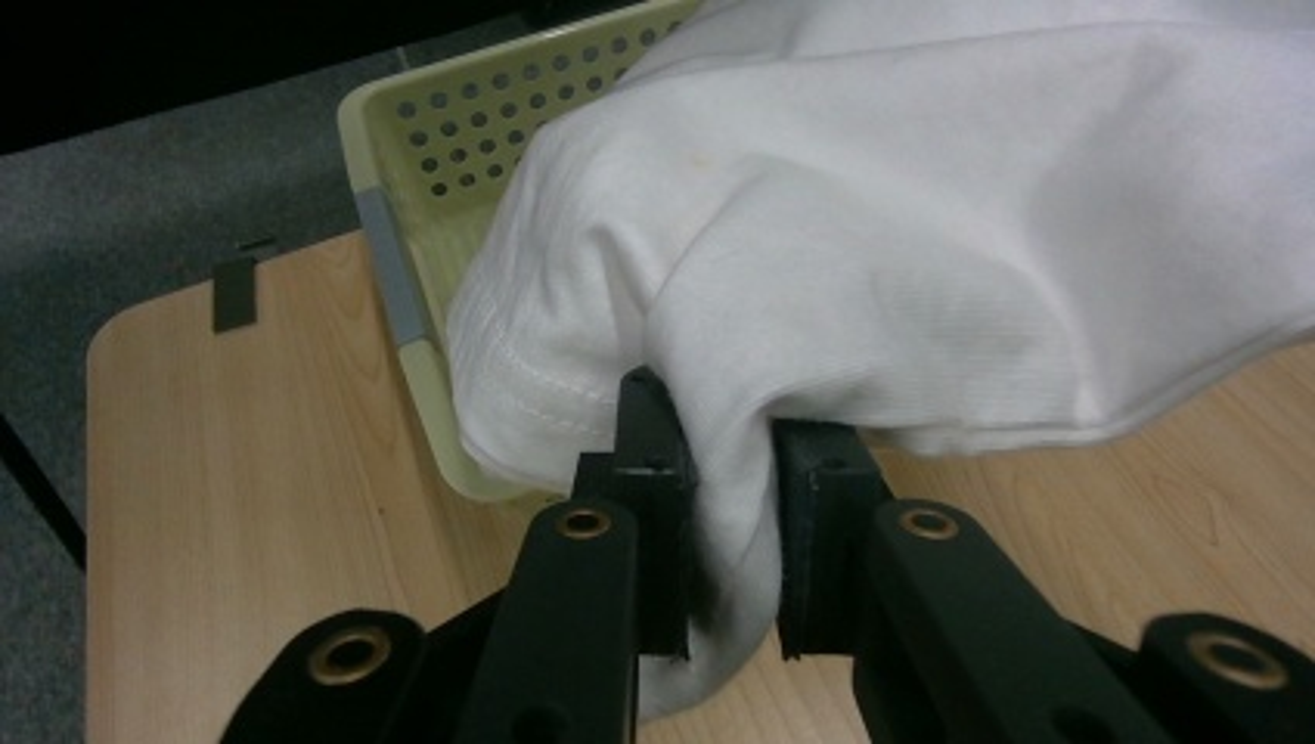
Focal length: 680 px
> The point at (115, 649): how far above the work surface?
0.0 cm
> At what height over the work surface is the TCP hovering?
16.6 cm
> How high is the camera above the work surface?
26.6 cm
